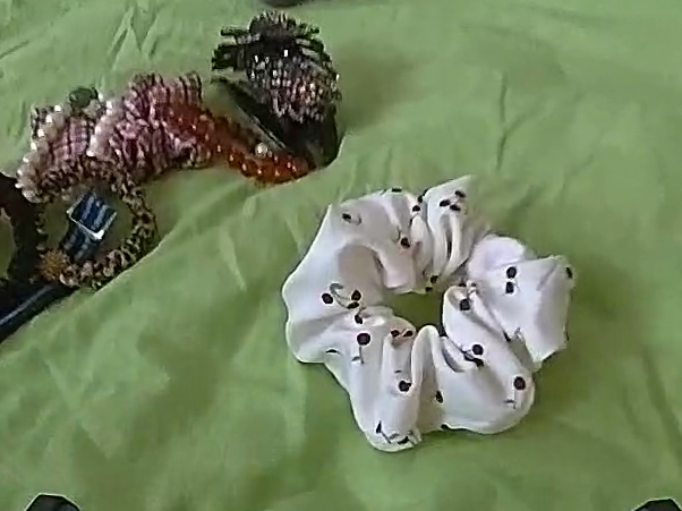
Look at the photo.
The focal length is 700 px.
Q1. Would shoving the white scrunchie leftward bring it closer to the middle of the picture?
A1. Yes

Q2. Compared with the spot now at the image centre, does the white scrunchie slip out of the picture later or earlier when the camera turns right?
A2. Later

